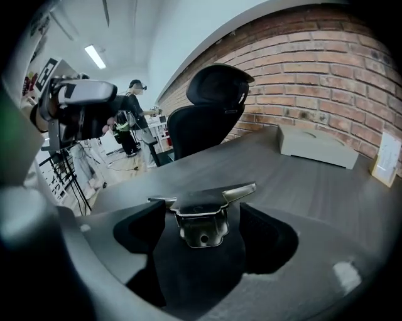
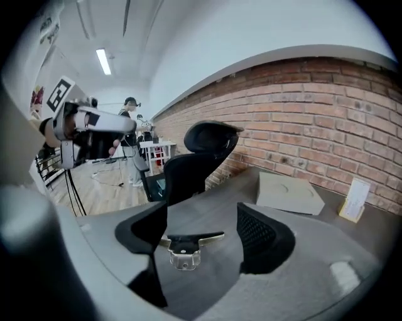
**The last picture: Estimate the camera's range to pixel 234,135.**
398 mm

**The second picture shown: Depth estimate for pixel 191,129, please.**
364 mm

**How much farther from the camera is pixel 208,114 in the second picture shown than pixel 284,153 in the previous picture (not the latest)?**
680 mm

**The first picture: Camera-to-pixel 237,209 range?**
111 mm

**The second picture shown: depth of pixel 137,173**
1509 mm

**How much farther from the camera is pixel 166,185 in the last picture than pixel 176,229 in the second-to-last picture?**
376 mm

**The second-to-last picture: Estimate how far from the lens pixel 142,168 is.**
1734 mm

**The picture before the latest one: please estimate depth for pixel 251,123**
591 mm

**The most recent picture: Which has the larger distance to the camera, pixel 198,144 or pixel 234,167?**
pixel 234,167

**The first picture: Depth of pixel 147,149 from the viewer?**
1541 mm

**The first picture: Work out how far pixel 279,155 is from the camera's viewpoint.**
203 mm

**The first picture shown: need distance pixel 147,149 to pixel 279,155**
1775 mm

